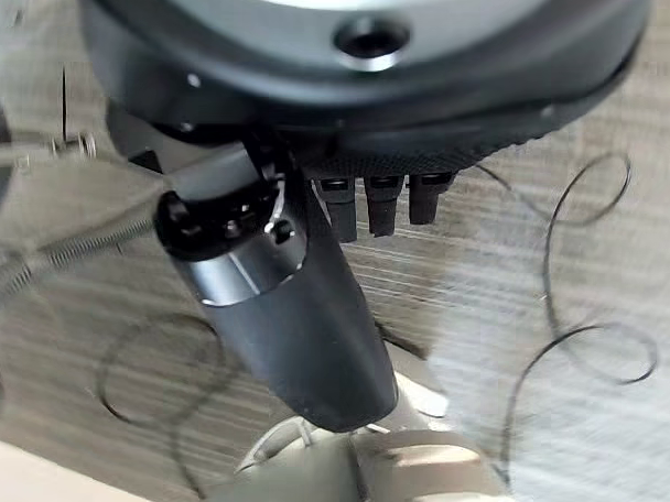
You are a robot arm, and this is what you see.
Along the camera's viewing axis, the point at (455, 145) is 6 cm out.
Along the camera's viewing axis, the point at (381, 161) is 7 cm out.
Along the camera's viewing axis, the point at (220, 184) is 6 cm out.
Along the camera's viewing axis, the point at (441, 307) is 61 cm out.
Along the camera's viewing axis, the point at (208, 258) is 7 cm out.
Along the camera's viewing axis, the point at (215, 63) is 5 cm out.
